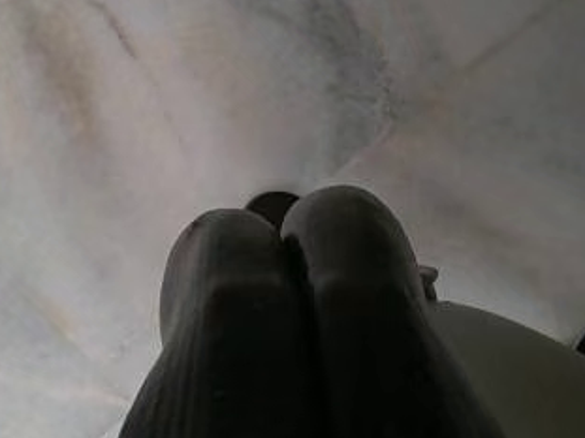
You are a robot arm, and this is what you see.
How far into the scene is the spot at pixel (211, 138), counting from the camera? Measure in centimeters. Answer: Estimated at 62.6 cm.
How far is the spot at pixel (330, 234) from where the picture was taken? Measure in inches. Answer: About 3.2 in.
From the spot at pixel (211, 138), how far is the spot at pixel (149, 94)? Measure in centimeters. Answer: About 6.2 cm apart.
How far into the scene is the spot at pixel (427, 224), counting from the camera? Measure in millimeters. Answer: The camera is 645 mm from the spot at pixel (427, 224).
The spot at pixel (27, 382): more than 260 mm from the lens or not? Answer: yes
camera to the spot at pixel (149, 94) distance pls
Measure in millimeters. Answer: About 620 mm from the camera.
